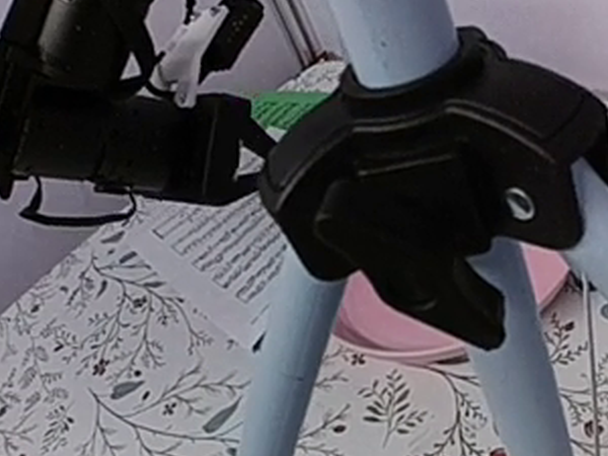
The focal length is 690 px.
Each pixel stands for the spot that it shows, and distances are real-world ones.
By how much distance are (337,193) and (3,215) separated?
2.512 ft

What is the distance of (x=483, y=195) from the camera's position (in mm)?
108

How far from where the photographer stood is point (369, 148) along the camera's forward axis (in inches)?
4.39

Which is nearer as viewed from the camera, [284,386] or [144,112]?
[284,386]

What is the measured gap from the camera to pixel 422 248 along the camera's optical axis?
10.6cm

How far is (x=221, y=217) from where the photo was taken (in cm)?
67.0

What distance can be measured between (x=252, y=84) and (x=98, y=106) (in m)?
0.575

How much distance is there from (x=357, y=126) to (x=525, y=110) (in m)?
0.027

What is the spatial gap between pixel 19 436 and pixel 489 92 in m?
0.552

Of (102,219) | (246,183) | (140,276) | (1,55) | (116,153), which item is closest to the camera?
(1,55)

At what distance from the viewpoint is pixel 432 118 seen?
106 mm

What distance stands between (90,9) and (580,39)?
1.483ft

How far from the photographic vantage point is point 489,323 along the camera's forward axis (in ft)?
0.344

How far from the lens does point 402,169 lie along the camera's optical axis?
0.108 m

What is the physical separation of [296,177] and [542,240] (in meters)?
0.042

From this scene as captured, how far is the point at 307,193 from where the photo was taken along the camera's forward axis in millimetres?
116

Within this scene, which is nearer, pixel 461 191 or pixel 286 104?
pixel 461 191

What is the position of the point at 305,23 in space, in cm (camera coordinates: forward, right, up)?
(92.9, -0.3, 28.2)

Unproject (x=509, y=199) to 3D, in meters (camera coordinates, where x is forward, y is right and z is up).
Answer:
(0.108, 0.033, 0.005)

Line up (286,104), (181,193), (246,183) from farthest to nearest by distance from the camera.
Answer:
(286,104) > (246,183) > (181,193)

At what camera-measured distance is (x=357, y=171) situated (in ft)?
0.367

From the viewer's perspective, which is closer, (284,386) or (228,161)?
(284,386)

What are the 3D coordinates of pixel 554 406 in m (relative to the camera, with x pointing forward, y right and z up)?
(0.163, 0.063, -0.045)
